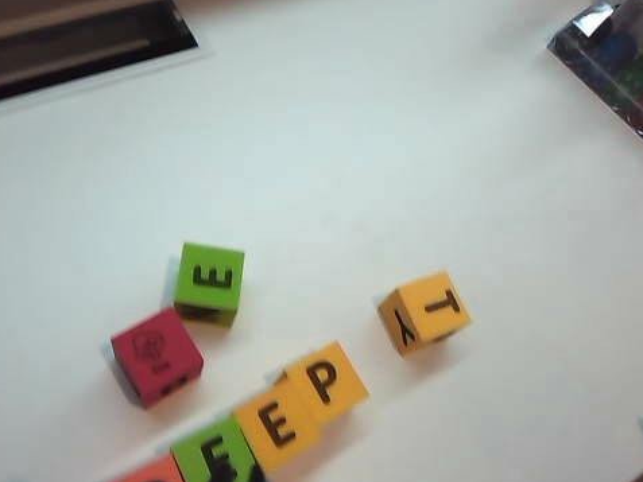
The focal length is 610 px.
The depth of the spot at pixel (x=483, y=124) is 0.69 meters.
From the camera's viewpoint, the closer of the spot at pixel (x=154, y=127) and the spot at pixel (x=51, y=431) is the spot at pixel (x=51, y=431).
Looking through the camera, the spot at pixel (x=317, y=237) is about 0.58 meters away.
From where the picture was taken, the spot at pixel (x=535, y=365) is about 0.58 meters away.
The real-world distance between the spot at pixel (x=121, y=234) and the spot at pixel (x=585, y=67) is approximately 0.57 meters.
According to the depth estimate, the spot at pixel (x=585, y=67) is 0.74 meters from the camera.
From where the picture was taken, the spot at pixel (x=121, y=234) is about 0.53 meters away.
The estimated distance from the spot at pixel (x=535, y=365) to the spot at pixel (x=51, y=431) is 0.42 meters.
